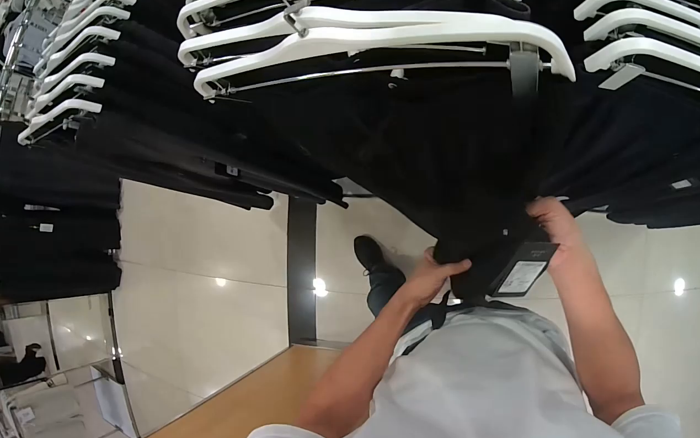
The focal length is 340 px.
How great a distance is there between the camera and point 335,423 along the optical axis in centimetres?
41.1

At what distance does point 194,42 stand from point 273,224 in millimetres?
1308

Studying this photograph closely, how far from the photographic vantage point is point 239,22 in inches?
12.35

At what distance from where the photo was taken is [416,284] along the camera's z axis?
0.512 meters

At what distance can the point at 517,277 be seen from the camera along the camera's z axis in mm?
357

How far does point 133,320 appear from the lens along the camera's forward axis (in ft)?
5.980

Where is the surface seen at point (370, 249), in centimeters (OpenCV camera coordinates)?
(8.4, 12.9, 142.1)

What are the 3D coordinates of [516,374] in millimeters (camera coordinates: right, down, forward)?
(179, 176, 315)

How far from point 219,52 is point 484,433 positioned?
1.486 ft

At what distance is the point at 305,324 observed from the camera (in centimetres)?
151.3

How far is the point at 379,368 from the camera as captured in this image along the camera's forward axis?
0.482m

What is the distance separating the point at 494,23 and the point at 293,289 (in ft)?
4.853

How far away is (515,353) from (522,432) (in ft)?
0.540

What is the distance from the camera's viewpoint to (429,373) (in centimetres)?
38.3

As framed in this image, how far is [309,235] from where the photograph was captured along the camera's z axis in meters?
1.527

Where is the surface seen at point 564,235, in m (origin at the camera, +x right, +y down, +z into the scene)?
(0.245, 0.020, 0.335)
